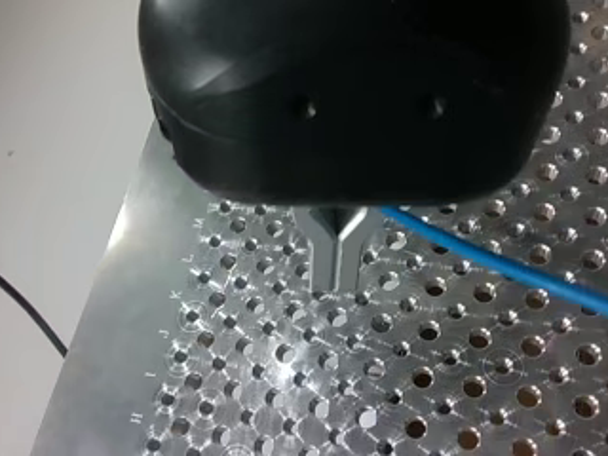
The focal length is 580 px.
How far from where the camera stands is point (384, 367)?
0.24m

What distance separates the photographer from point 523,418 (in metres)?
0.22

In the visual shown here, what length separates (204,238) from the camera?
0.29 meters

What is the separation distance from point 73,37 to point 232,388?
135.4 cm

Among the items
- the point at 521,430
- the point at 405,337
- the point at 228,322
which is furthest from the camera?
the point at 228,322

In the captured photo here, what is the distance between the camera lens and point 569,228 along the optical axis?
24.8 cm

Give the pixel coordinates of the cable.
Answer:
(548, 280)

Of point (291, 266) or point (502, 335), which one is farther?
point (291, 266)

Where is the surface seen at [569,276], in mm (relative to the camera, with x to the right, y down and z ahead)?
(109, 20, 241)

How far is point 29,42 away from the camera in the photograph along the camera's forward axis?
1.42m

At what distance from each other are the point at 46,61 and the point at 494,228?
4.506ft

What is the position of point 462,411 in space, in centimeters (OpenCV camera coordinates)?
(6.2, 7.2, 22.9)

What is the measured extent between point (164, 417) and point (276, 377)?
0.181ft

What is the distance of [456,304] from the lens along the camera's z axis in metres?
0.25

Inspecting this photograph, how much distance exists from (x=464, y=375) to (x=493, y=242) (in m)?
0.06

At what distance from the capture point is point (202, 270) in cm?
28.6

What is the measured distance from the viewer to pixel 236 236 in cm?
29.0

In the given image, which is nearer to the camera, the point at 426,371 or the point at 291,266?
the point at 426,371
